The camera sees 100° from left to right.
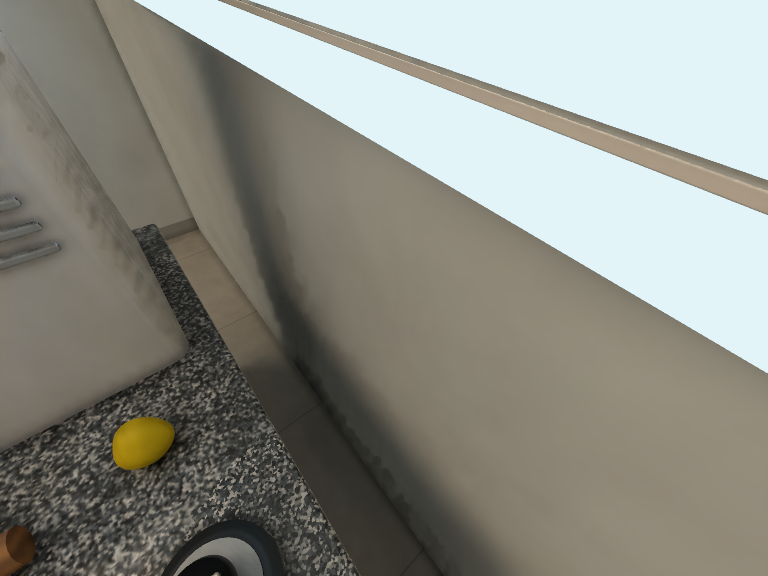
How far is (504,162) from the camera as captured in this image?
15.9 cm

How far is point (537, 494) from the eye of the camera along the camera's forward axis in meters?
0.374

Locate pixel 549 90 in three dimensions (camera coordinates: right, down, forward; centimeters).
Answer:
(6.7, -8.0, 12.9)

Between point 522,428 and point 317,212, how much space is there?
40.0 cm

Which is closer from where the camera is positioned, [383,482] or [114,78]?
[383,482]

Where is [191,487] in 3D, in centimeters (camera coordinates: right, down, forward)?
(-27.9, 29.0, 46.6)

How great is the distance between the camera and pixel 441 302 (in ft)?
1.154

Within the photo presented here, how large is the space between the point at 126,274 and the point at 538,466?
1.910ft

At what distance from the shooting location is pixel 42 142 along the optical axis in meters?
0.336

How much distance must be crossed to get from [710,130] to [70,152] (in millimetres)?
733

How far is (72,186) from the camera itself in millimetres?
370

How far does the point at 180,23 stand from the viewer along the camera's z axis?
0.431 m

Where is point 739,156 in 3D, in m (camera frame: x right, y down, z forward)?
(0.108, -0.040, 0.098)

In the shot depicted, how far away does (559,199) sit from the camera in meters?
0.146

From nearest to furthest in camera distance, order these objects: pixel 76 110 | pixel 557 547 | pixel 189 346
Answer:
1. pixel 557 547
2. pixel 189 346
3. pixel 76 110

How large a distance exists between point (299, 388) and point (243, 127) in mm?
1050

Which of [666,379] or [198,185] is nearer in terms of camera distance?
[666,379]

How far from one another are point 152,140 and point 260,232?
126.4 cm

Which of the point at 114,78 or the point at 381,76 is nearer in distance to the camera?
the point at 381,76

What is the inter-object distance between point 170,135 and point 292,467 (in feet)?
4.479

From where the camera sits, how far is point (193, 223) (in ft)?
6.469

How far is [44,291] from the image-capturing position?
39.5 centimetres

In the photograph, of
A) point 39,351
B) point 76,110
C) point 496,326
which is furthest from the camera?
point 76,110
